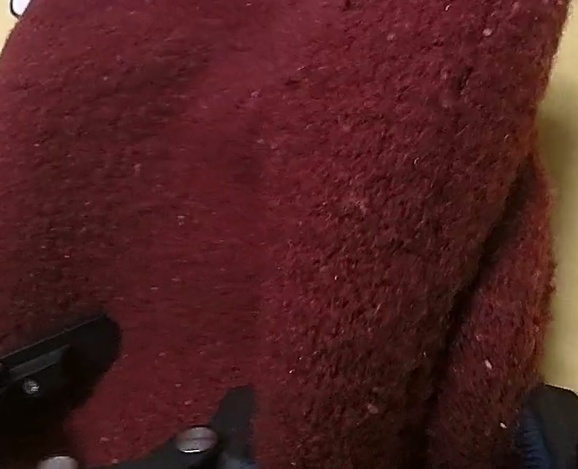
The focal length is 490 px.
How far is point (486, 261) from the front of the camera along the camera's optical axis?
0.089 meters

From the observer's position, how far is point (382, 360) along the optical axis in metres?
0.081

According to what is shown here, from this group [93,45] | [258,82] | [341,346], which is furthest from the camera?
[93,45]

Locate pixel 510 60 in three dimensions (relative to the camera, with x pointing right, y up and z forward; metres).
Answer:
(0.041, 0.034, 0.082)

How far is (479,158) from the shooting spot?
0.084 m

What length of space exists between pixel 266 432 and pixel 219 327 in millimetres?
67

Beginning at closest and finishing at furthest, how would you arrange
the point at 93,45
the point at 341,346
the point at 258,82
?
the point at 341,346, the point at 258,82, the point at 93,45

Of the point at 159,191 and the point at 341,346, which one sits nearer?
the point at 341,346

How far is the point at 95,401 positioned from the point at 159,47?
0.121 meters

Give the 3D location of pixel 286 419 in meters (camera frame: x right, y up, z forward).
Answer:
(-0.002, -0.032, 0.081)

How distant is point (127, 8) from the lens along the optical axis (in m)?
0.171

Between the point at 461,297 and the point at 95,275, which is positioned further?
the point at 95,275

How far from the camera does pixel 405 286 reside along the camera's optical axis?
83 millimetres

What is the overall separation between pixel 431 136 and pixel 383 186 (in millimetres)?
13

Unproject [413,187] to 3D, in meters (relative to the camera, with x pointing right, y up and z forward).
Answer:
(0.022, 0.008, 0.084)

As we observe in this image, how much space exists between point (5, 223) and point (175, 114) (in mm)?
82

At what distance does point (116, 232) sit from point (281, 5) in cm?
9.1

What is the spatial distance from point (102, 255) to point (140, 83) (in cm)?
6.0

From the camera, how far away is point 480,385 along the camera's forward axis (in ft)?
0.271

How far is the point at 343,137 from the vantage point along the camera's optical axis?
0.092m

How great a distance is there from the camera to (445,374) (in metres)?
0.085

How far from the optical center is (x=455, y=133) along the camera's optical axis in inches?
3.28

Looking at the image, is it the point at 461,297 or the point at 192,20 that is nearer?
the point at 461,297
